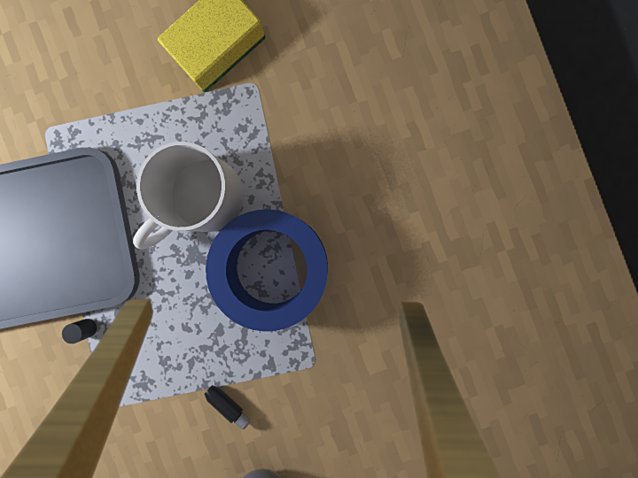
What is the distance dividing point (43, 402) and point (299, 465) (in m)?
0.279

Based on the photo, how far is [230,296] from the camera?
0.404m

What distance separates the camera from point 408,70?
1.464 ft

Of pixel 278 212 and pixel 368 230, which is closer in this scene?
pixel 278 212

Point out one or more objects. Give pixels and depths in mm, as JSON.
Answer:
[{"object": "plug", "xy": [226, 406], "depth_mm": 436}, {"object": "cap", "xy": [79, 331], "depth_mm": 428}, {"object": "mug", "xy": [185, 192], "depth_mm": 449}, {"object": "sponge", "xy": [213, 39], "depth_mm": 415}, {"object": "tray", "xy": [63, 237], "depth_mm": 453}]

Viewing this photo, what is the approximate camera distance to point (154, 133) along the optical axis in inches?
17.85

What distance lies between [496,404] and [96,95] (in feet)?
1.731

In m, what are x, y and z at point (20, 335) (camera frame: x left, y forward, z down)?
(0.316, 0.459, 0.103)

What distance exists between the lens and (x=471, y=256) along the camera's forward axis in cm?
44.5

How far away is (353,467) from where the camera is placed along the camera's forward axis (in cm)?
45.0

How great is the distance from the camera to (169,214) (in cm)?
42.1

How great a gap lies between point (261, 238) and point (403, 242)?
14.7 centimetres

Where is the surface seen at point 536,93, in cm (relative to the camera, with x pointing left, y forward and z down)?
(-22.3, 44.3, -14.9)

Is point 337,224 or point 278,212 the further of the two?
point 337,224

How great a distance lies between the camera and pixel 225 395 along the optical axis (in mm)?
442

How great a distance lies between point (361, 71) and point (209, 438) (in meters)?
0.415

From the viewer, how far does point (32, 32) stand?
0.457 meters
